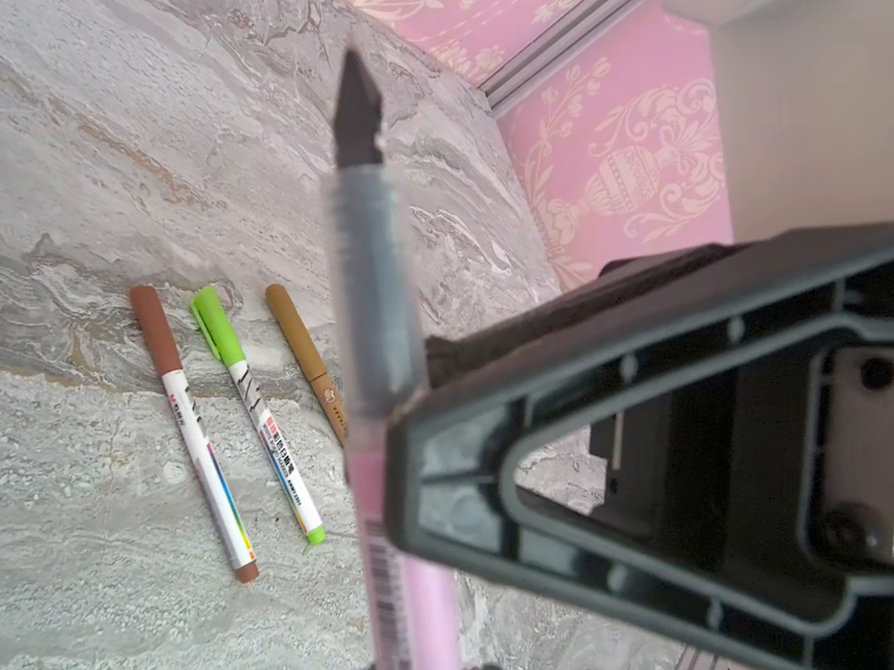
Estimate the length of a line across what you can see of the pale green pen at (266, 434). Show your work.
Actual size ≈ 13.9 cm
Opposite edges: (199, 292), (318, 543)
Size in the image = √((318 - 199)² + (543 - 292)²) = 278 px
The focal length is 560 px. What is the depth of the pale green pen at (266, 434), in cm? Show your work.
Depth = focal length × actual size / size in the image = 560 × 13.9 / 278 = 28.0 cm
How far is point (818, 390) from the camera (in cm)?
8.2
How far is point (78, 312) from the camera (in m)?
0.253
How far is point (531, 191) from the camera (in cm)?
81.9
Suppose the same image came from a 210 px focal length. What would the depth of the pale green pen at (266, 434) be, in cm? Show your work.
Depth = focal length × actual size / size in the image = 210 × 13.9 / 278 = 10.5 cm
